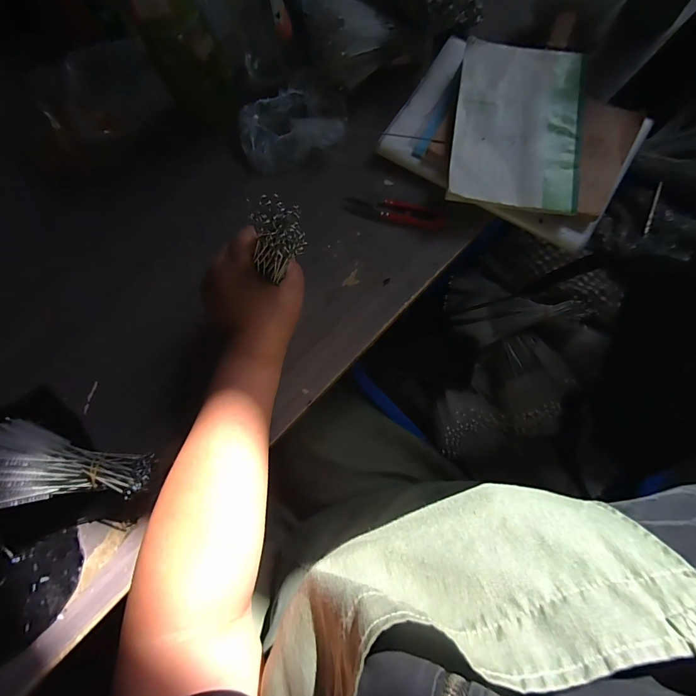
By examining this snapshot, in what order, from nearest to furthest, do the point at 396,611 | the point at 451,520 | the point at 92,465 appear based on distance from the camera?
the point at 396,611, the point at 451,520, the point at 92,465

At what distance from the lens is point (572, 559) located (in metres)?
0.178

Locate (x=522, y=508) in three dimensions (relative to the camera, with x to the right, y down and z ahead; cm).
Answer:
(10.3, 9.5, 21.6)

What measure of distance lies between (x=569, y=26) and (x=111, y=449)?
692 millimetres

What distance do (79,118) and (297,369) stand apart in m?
0.380

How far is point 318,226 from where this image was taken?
43.1 cm

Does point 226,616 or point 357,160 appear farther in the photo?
point 357,160

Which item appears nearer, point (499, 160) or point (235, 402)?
point (235, 402)

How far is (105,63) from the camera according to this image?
0.404m

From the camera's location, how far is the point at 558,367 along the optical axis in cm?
45.4

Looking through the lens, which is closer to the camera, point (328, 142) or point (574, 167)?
point (574, 167)

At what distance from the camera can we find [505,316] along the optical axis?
51.9 centimetres

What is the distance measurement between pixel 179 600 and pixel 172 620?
1.0 cm

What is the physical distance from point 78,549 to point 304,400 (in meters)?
0.269

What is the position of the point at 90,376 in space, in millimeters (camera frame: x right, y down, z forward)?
(-287, 31, 408)

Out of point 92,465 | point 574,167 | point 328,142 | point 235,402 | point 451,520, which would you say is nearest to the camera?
point 451,520

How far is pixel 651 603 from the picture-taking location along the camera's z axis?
0.496 feet

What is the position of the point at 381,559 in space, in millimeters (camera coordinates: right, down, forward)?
(20, 129, 223)

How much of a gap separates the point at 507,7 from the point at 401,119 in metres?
0.202

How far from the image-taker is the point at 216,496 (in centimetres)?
26.5

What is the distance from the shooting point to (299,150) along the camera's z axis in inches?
17.51

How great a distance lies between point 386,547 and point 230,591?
0.113 m

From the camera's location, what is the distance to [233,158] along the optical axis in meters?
0.458
